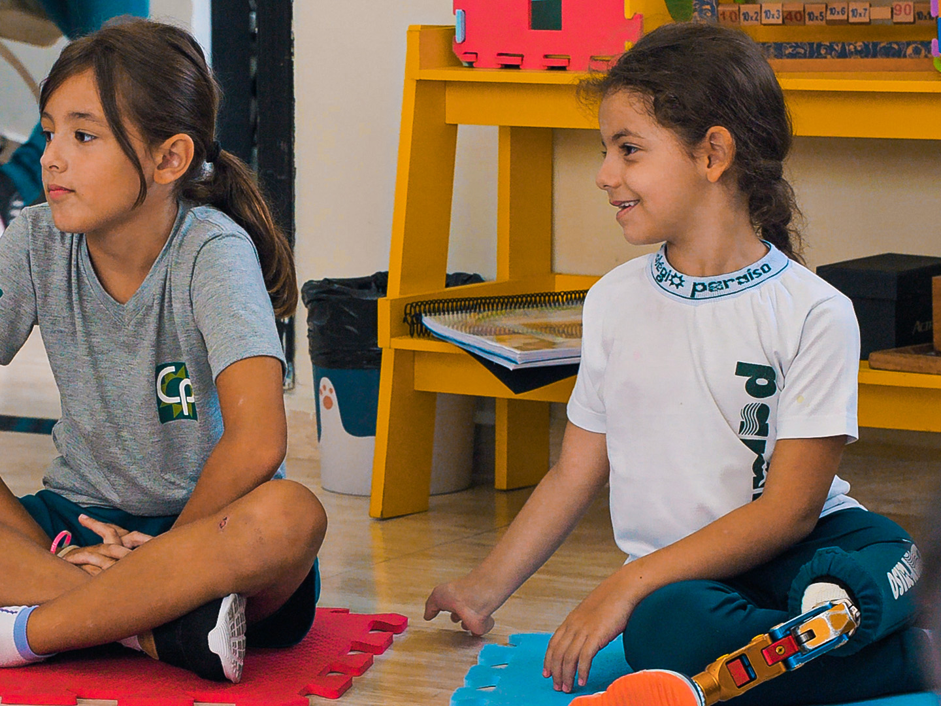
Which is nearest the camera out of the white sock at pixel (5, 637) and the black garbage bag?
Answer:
the white sock
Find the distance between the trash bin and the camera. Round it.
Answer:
2.9m
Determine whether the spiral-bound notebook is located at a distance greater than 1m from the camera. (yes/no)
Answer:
yes
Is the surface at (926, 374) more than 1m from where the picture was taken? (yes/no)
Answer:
yes
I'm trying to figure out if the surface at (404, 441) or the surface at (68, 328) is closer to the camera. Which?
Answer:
the surface at (68, 328)
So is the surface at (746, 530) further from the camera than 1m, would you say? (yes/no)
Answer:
yes
